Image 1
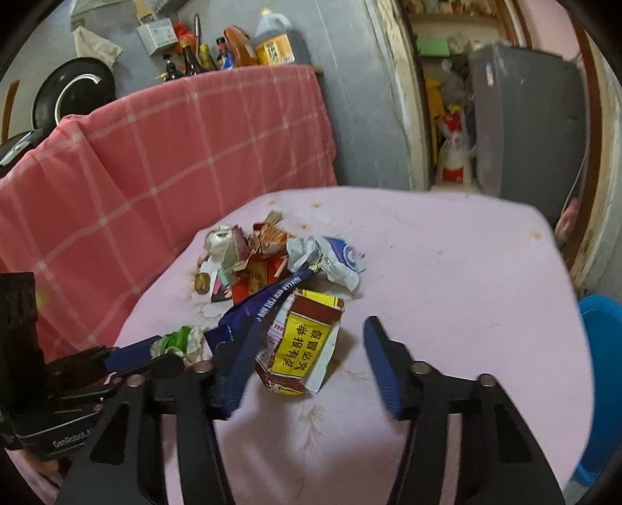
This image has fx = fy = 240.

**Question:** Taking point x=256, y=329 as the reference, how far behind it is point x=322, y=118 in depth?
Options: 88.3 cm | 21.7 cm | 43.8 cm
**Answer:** 43.8 cm

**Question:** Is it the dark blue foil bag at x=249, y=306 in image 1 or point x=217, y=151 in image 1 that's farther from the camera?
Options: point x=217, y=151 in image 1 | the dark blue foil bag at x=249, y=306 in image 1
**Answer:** point x=217, y=151 in image 1

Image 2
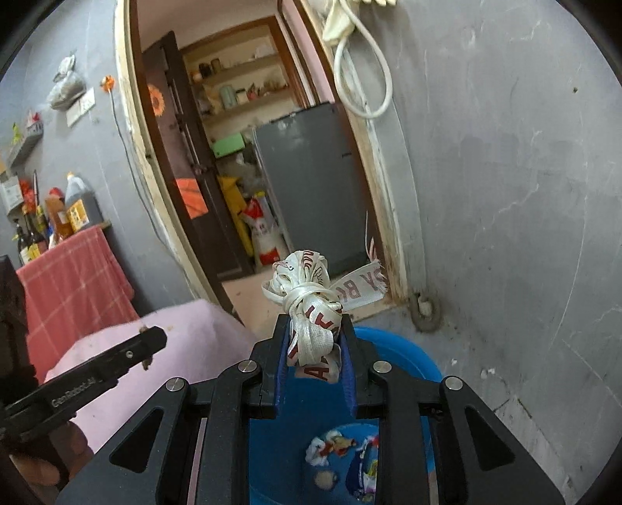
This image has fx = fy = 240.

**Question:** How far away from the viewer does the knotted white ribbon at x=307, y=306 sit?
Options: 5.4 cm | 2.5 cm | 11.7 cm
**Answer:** 11.7 cm

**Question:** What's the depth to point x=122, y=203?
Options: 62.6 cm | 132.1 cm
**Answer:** 62.6 cm

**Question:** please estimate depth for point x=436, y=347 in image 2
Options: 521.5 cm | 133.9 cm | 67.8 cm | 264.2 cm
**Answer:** 67.8 cm

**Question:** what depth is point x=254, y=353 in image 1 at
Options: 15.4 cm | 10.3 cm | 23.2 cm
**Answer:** 10.3 cm

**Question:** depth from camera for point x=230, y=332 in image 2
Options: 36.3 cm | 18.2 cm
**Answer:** 36.3 cm

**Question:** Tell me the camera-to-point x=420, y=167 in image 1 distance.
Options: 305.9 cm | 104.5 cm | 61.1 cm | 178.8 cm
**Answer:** 61.1 cm

